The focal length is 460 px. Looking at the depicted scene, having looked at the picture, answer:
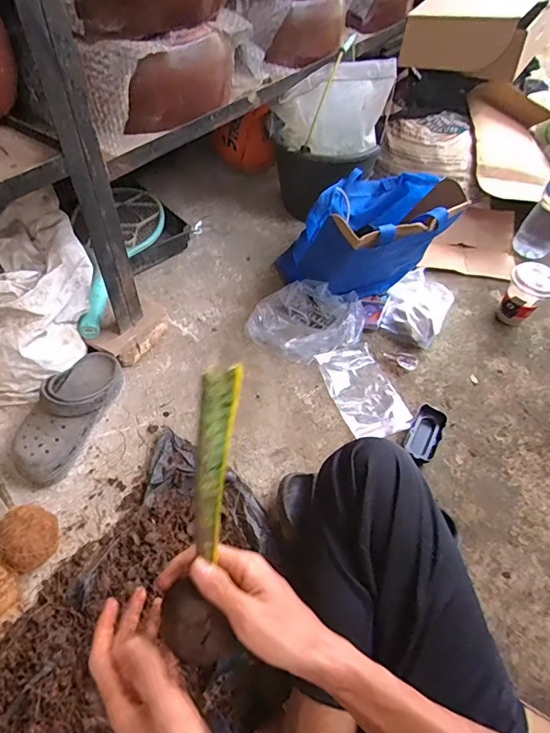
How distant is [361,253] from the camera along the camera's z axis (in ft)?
2.741

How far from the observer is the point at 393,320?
942mm

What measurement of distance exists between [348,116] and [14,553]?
100.4cm

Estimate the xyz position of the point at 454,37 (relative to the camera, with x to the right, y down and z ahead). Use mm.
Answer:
(468, -856, 1205)

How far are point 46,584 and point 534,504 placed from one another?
751 mm

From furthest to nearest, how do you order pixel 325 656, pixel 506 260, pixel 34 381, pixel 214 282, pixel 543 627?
1. pixel 506 260
2. pixel 214 282
3. pixel 34 381
4. pixel 543 627
5. pixel 325 656

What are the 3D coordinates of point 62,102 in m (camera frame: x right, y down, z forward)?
(-0.254, -0.316, 0.555)

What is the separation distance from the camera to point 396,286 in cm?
106.2

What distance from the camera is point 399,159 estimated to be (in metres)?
1.185

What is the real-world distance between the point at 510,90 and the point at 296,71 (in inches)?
24.84

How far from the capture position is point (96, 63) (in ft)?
2.124

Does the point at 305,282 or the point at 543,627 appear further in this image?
the point at 305,282

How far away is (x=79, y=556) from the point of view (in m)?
0.664

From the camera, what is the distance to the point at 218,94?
2.713 ft

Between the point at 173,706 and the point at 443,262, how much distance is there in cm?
108.9

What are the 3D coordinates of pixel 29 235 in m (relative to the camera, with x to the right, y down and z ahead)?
(-0.429, -0.229, 0.810)

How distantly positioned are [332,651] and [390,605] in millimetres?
186

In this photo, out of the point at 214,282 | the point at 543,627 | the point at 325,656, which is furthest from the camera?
the point at 214,282

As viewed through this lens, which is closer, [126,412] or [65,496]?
[65,496]

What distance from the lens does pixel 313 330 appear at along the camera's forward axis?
0.938 metres

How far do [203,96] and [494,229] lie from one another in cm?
77.4

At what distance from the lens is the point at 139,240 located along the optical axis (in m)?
1.012

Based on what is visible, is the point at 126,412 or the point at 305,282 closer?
the point at 126,412
